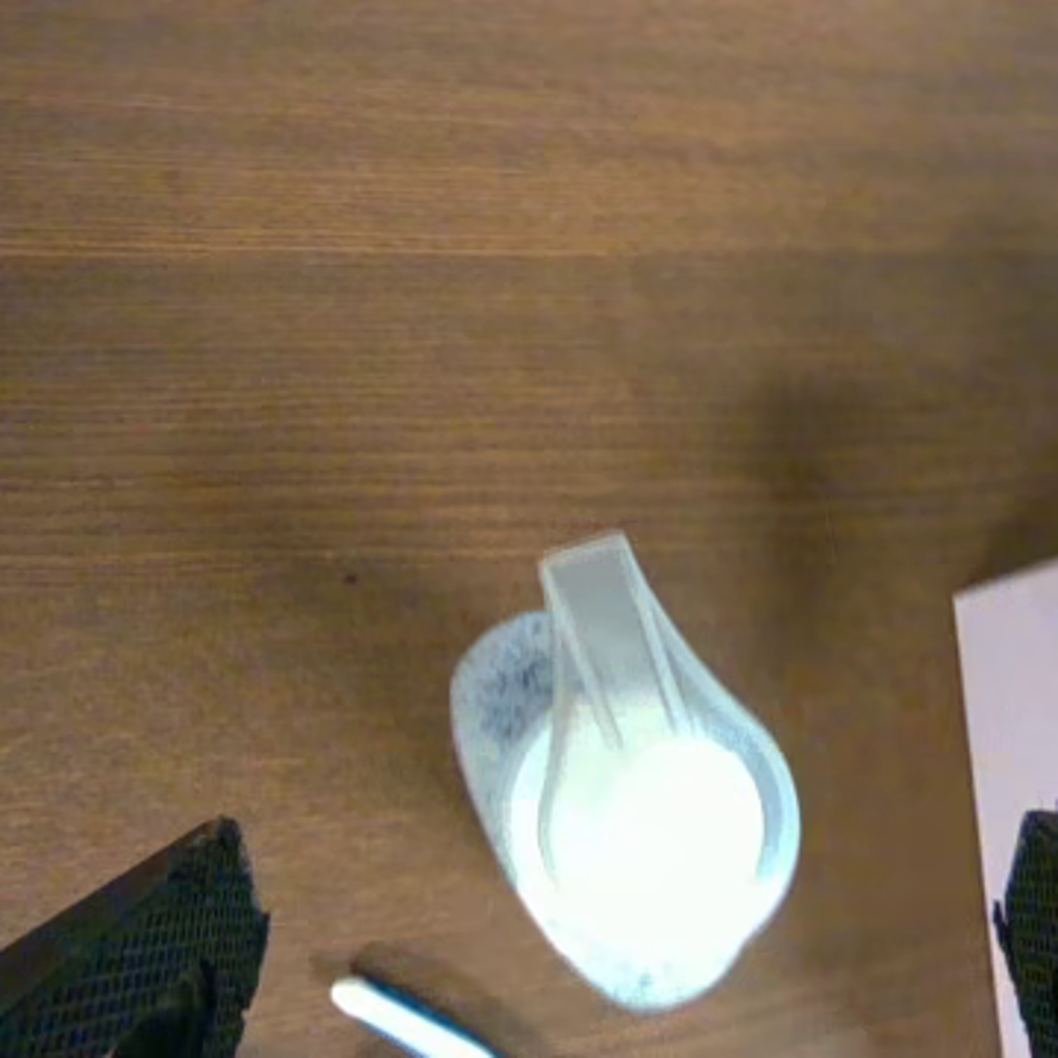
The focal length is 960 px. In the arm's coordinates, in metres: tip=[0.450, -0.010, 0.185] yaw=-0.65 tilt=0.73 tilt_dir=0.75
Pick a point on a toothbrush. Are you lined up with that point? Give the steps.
Toothbrush: at (386, 1009)
Going straight down, the gripper lands at: (598, 850)
Offset right in the picture: about -0.038 m
Offset up in the picture: about -0.050 m
Picture right, in the arm's axes = (cos(yaw), sin(yaw)) = (cos(-0.65), sin(-0.65)) = (0.796, -0.605)
Picture up, in the arm's axes = (-sin(yaw), cos(yaw)) = (0.605, 0.796)
Move = offset right * picture right + offset up * picture up = -0.038 * (0.796, -0.605) + (-0.050) * (0.605, 0.796) = (-0.060, -0.017) m
Target = tip + move = (0.450, -0.010) + (-0.060, -0.017) = (0.390, -0.027) m
Length of the move = sqrt((-0.060)^2 + (-0.017)^2) = 0.062 m
Lined up (within 0.02 m)? 0.062 >= 0.02, so no
